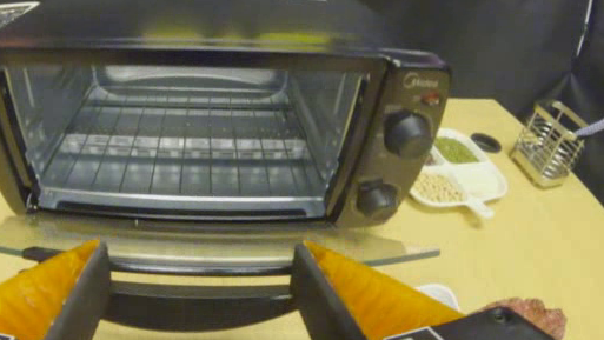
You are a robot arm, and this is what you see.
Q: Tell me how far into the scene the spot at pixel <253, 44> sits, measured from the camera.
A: About 219 millimetres
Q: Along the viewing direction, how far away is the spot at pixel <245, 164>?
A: About 370 millimetres
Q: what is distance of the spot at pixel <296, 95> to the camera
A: About 417 millimetres
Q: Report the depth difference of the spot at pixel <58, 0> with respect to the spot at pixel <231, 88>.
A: About -186 millimetres
